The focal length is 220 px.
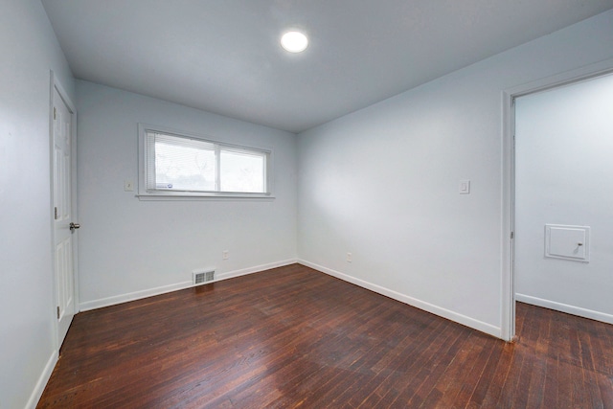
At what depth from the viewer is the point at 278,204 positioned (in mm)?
3932

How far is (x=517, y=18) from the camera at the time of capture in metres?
1.51

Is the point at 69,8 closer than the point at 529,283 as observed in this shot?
Yes

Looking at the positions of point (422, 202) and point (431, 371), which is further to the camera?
point (422, 202)

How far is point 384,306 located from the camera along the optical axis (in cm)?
248

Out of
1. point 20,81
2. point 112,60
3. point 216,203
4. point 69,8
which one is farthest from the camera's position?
point 216,203

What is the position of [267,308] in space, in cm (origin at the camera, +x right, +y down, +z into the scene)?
(-42, 114, 241)

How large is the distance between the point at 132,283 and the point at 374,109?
3.64m

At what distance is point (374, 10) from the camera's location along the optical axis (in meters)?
1.46

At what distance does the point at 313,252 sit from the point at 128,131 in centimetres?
303

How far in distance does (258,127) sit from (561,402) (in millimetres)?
4078

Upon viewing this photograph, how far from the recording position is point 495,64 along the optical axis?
1.91m

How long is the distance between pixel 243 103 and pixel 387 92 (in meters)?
1.78

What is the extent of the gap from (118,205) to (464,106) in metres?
3.78

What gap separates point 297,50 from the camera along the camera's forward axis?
1.83 meters

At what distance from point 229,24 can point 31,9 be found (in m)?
1.10

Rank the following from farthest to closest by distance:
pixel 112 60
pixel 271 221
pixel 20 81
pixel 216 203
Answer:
1. pixel 271 221
2. pixel 216 203
3. pixel 112 60
4. pixel 20 81

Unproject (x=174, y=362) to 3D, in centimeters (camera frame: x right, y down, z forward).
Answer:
(-96, 116, 162)

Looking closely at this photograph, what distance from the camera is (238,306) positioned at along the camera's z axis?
97.5 inches

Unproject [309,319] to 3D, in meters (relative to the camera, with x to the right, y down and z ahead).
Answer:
(0.03, 1.15, 2.21)

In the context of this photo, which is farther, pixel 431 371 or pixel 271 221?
pixel 271 221

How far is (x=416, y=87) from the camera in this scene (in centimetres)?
245

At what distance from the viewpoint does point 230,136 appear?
3.34 m
